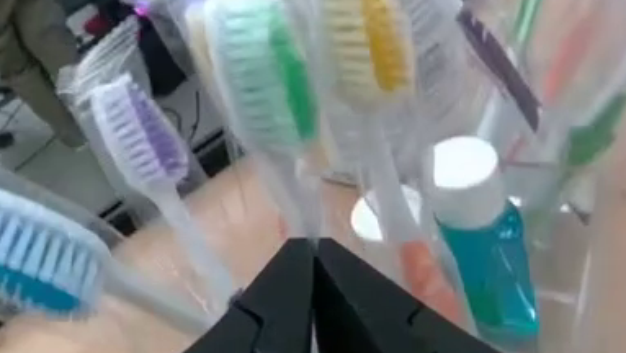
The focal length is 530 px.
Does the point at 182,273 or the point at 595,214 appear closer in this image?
the point at 595,214

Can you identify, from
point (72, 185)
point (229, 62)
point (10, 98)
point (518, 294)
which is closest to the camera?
point (229, 62)

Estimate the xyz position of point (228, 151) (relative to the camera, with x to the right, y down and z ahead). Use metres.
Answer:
(-0.060, -0.018, 0.367)

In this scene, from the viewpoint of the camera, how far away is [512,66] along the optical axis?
0.187m

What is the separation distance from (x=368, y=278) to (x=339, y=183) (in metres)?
0.228

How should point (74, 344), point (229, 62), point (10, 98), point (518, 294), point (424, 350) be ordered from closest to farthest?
1. point (424, 350)
2. point (229, 62)
3. point (518, 294)
4. point (74, 344)
5. point (10, 98)

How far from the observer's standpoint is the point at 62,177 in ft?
7.090

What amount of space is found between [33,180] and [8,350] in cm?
221.2

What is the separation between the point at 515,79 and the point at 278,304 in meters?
0.145

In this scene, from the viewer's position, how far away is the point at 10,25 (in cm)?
192.4

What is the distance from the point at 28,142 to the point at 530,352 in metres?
2.779

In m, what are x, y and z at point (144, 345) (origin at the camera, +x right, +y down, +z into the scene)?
(-0.092, 0.092, 0.281)

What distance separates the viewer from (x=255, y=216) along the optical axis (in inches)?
12.77

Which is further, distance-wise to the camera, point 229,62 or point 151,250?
point 151,250

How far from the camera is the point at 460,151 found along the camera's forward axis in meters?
0.170

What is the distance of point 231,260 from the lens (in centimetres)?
30.4

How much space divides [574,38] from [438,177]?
23.0cm

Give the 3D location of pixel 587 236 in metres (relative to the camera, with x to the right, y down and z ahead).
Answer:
(0.119, 0.026, 0.244)

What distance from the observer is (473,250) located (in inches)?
6.92

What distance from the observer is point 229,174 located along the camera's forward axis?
1.188 ft

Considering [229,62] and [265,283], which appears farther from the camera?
[229,62]

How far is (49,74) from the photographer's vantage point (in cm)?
210.3
